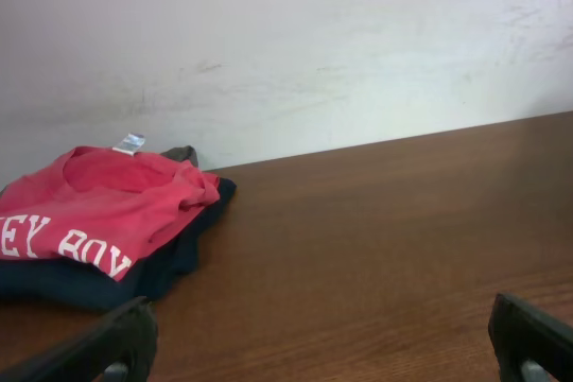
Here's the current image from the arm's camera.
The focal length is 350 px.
How big is the sideways gap from the hand to the fabric at pixel (99, 208), and which way?
Left 8.9in.
